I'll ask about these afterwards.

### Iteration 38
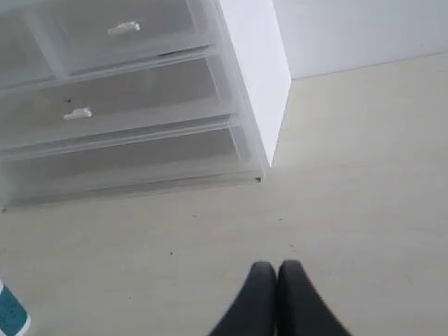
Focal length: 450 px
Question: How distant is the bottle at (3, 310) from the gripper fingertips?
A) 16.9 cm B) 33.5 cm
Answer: B


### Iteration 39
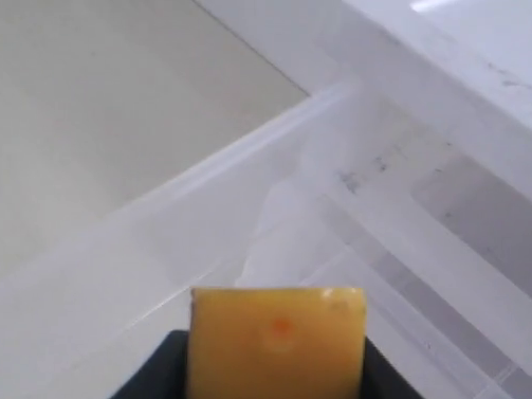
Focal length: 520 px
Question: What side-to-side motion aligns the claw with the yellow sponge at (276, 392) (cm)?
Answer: right by 0.1 cm

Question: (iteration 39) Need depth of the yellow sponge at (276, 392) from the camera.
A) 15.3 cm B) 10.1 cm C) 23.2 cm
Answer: B

